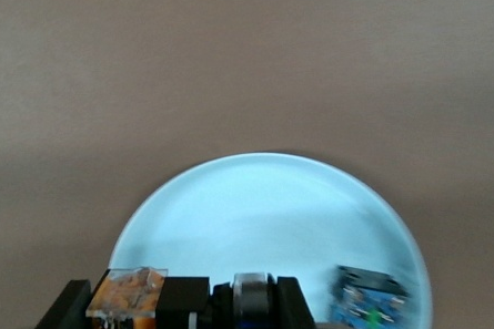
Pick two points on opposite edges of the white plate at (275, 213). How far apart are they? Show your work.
Actual size: about 16.0 cm
Opposite edges: (148, 197), (426, 269)
Size in the image = sqrt((426 - 148)^2 + (269 - 197)^2) = 287 px
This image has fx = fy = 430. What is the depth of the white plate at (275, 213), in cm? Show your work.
Depth = focal length * actual size / size in the image = 430 * 16.0 / 287 = 24.0 cm
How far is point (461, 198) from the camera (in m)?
0.251
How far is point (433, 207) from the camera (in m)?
0.252
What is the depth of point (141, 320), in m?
0.140
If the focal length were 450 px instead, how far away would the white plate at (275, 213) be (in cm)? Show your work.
Depth = focal length * actual size / size in the image = 450 * 16.0 / 287 = 25.1 cm
